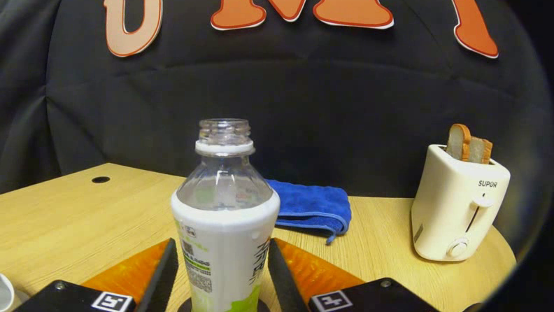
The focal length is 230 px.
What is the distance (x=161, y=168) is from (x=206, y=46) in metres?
0.364

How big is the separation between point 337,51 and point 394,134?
20.3cm

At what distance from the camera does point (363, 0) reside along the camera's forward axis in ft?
0.982

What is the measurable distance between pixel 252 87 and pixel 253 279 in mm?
388

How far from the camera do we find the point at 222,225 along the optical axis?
0.306 ft

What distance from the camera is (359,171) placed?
43.2 centimetres

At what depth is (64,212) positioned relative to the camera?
27.4 cm

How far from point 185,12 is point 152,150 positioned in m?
0.404

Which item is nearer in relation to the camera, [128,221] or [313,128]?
[128,221]

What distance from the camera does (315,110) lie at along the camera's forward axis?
1.345 ft

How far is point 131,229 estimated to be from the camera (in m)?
0.291

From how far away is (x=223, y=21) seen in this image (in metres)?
0.370

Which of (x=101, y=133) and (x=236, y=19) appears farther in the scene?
(x=101, y=133)

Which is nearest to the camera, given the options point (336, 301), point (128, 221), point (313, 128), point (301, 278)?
point (336, 301)

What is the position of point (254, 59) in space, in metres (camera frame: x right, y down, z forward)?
(-0.034, -0.212, 0.399)

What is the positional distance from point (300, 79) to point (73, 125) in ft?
2.427

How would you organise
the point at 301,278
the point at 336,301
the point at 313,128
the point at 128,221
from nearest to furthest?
the point at 336,301 → the point at 301,278 → the point at 128,221 → the point at 313,128

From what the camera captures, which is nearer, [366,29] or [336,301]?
[336,301]

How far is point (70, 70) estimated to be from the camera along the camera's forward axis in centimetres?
47.5

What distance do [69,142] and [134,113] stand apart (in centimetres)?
37.3

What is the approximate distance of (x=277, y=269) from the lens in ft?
0.404

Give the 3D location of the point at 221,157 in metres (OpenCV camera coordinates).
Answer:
(-0.026, 0.001, 0.104)

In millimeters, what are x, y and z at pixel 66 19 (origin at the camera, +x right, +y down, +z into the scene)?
(-775, -630, 407)
